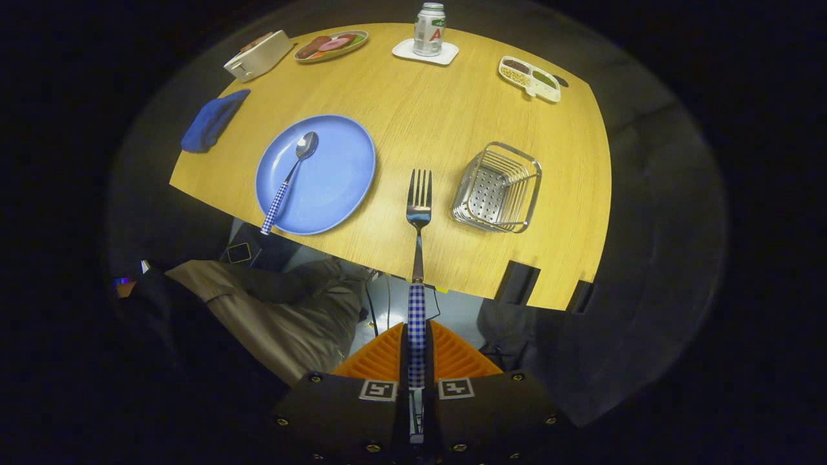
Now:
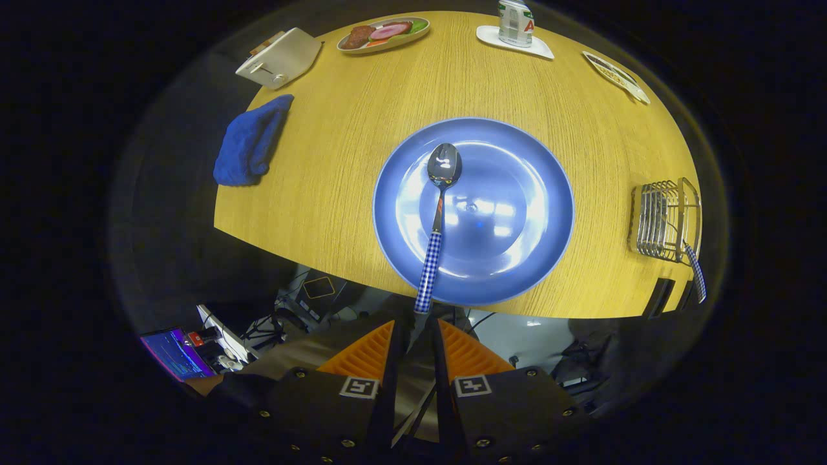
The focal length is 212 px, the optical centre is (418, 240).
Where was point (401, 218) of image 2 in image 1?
[273, 178]
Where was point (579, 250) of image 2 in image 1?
[389, 210]
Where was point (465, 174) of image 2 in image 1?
[315, 151]
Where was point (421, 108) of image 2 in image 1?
[312, 107]
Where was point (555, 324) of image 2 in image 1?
[457, 319]
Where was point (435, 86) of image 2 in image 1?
[330, 91]
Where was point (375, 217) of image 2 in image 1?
[257, 175]
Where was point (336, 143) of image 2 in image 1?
[259, 128]
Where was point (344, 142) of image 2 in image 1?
[263, 128]
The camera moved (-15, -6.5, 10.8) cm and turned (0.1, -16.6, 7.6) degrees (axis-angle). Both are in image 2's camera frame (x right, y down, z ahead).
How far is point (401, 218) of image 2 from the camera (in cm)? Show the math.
Same point in image 1: (273, 178)
Lens distortion: too large to triangulate
Depth ≈ 23.6 cm
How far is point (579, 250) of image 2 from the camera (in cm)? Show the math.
Same point in image 1: (389, 210)
Lens distortion: too large to triangulate
Depth ≈ 19.8 cm
